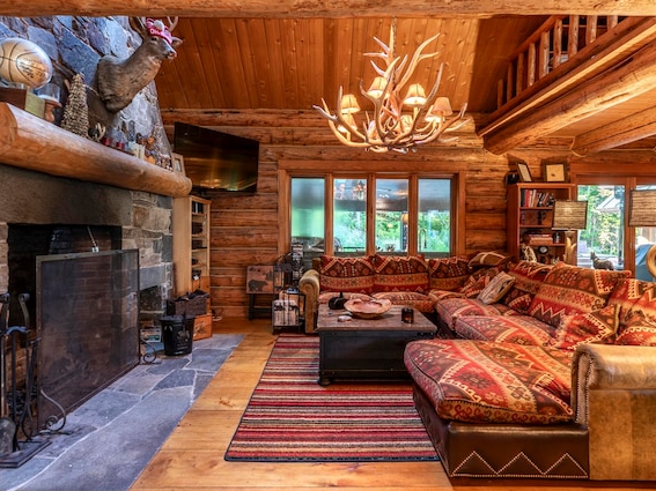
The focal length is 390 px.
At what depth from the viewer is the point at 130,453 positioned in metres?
2.08

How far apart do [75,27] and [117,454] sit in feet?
9.29

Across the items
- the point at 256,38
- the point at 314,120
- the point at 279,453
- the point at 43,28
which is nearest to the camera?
the point at 279,453

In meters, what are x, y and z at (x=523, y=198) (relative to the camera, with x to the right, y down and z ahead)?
(2.56, -0.62, 4.95)

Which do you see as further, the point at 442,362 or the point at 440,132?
the point at 440,132

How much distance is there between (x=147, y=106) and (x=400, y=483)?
3963mm

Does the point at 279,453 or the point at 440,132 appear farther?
the point at 440,132

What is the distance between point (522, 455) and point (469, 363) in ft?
1.56

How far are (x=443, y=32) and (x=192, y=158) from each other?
129 inches

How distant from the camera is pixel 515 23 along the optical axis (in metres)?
4.10

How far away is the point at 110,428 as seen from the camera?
2346mm

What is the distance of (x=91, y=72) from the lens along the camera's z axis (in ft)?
9.79

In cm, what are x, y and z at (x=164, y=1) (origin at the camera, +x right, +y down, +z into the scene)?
(-67, -101, 161)

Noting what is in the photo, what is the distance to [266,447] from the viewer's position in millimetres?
2125

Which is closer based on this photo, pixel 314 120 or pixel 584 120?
pixel 584 120

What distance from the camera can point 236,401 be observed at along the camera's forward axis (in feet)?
8.84

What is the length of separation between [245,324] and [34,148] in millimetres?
3304

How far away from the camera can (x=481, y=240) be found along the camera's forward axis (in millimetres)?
5262

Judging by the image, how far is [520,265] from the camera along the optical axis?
13.0 ft

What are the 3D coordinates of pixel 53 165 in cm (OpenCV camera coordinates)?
(-158, -46, 227)

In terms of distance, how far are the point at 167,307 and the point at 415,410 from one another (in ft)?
8.99

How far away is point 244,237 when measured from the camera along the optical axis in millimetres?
5297

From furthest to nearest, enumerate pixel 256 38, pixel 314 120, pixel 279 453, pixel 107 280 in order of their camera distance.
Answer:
pixel 314 120 > pixel 256 38 > pixel 107 280 > pixel 279 453
